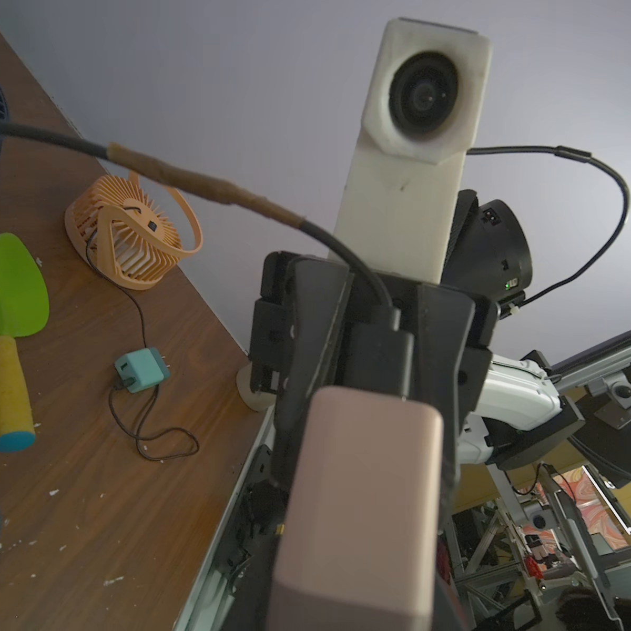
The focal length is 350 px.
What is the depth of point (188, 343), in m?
0.535
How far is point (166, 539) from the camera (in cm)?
36.2
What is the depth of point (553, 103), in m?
0.523
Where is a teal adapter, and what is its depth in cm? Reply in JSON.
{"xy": [139, 372], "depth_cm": 40.3}
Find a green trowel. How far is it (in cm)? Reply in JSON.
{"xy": [0, 284], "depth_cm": 33.3}
